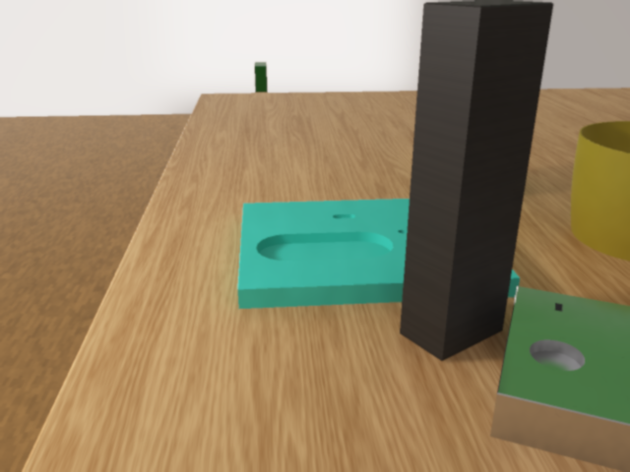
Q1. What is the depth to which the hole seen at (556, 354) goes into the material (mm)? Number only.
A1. 7

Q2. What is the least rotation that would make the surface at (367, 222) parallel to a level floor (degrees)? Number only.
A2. 0

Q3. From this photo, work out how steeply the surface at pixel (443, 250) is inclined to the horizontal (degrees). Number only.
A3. 90

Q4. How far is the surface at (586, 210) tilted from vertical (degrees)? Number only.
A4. 7

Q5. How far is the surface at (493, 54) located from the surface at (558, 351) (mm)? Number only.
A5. 164

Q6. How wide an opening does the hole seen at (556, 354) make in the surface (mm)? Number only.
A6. 27

